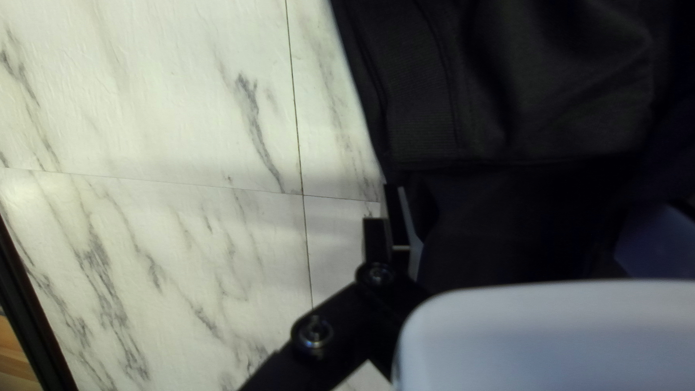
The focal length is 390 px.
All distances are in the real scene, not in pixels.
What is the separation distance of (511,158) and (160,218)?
0.235 m

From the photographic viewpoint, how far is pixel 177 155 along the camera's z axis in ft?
0.840

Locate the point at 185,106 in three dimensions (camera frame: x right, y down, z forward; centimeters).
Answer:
(-10.0, -6.1, 24.0)

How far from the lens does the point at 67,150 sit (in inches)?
11.13

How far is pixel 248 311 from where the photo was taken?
0.296m

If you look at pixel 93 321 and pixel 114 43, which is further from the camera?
pixel 93 321

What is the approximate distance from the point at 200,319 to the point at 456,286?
0.207m

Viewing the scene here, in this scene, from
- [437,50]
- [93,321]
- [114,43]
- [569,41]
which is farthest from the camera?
[93,321]

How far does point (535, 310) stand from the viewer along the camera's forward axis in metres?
0.077

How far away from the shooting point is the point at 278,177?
0.241 meters

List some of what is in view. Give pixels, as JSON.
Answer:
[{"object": "ribbed band", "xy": [427, 134]}]

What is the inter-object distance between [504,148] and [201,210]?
0.197 metres

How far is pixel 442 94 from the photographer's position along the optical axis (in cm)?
17.4

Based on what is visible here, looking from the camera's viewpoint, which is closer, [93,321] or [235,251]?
[235,251]

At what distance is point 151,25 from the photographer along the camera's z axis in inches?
8.85

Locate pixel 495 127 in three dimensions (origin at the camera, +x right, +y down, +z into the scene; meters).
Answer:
(0.061, -0.033, 0.167)

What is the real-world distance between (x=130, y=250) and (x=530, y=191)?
11.17 inches

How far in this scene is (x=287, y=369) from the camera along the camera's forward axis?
0.297 feet
